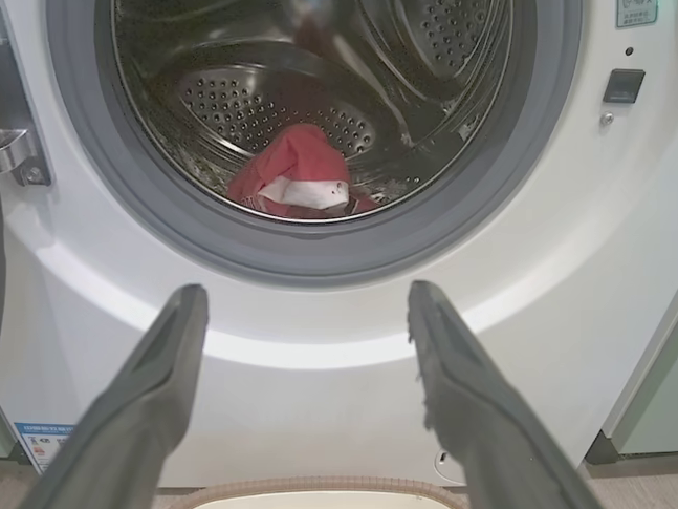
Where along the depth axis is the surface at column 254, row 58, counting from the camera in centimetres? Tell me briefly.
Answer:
Estimated at 68.1cm.
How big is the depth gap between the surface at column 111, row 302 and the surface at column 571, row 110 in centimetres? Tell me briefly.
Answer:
The surface at column 111, row 302 sits 6.7cm further back.
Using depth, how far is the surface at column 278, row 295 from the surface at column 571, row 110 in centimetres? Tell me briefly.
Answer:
~26.2cm
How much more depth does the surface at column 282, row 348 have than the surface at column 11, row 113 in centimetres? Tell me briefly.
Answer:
Depth difference is 14.4cm.
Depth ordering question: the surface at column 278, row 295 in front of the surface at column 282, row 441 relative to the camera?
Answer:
yes
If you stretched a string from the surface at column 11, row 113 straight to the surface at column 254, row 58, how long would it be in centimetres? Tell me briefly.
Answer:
Estimated: 41.1cm.
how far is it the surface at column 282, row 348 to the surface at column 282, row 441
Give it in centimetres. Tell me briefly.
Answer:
Close to 12.3cm.
